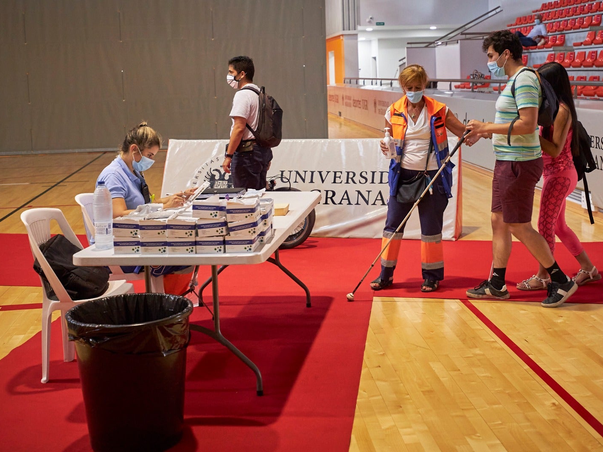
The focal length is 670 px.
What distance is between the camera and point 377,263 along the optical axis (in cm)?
502

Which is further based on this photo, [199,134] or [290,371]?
[199,134]

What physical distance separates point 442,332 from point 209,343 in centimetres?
127

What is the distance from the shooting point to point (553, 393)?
2.86 m

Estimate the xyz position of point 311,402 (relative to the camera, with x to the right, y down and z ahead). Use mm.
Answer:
(44, 757, 2847)

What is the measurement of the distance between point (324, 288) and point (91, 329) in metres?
2.34

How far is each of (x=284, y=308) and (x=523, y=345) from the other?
1443 millimetres

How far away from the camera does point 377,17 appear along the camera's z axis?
25.0 metres

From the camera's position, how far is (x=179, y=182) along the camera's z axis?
20.4ft

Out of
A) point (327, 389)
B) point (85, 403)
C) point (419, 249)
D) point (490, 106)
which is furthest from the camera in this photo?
point (490, 106)

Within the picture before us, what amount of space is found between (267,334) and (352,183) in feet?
8.31

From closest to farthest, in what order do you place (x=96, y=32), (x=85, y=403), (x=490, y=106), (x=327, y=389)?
(x=85, y=403)
(x=327, y=389)
(x=490, y=106)
(x=96, y=32)

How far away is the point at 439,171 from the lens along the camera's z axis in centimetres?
406

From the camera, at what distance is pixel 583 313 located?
3.83 m

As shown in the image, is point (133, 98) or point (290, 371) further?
point (133, 98)

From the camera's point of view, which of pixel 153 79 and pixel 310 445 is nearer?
pixel 310 445

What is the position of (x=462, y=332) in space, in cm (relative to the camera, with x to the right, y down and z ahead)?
(88, 58, 361)

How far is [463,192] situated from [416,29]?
19.4 m

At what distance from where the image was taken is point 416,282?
456cm

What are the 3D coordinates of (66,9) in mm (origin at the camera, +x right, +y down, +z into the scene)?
(-4569, -4220, 12988)

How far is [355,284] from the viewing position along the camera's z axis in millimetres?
4554

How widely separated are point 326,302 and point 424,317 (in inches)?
26.0

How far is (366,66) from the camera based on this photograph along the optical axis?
28749 millimetres
